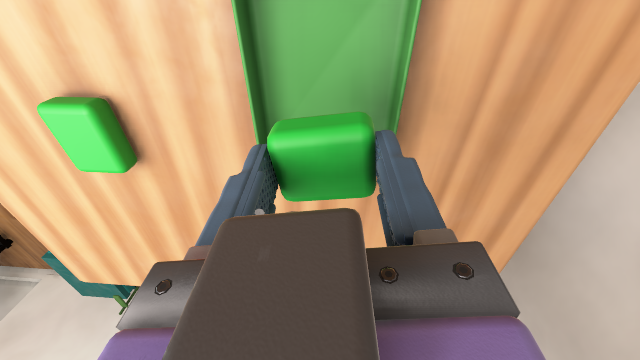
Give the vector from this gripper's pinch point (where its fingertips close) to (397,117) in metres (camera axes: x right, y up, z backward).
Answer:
(0.059, 0.036, -0.051)

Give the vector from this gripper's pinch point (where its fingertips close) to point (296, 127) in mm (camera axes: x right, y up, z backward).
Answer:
(-15, 15, 15)

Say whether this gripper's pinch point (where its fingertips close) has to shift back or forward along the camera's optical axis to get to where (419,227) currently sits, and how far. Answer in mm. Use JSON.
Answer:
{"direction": "back", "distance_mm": 70}

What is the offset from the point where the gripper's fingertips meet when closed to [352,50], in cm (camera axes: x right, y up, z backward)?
(2.3, 8.7, -4.7)

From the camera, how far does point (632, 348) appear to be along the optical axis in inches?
22.01

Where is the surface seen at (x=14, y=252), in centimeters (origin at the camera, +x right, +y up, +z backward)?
(-242.5, -57.5, -210.0)

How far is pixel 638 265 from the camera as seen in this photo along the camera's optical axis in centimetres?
55.5

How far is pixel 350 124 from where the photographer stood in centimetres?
13.7

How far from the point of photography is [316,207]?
316mm

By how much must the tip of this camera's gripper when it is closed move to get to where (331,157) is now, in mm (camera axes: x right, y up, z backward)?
(4, -1, 16)

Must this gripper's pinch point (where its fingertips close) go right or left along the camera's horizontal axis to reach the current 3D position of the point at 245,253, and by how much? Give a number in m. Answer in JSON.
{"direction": "left", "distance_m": 0.016}

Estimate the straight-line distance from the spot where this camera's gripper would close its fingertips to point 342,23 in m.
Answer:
0.108

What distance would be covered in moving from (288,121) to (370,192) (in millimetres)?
63

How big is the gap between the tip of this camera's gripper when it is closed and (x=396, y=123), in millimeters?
86

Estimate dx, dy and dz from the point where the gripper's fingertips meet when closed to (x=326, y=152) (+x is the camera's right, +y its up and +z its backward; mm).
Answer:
(1, 1, 17)

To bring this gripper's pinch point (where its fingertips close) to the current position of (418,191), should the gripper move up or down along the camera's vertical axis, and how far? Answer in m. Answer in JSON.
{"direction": "down", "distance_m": 0.018}

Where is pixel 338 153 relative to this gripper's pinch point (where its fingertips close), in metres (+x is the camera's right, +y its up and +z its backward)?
(0.008, 0.001, 0.018)

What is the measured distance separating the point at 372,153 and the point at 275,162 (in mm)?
54

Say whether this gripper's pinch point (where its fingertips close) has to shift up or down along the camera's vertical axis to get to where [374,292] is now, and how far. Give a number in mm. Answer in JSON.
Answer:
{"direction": "down", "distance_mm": 40}

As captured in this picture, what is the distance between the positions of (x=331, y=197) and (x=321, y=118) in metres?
0.047
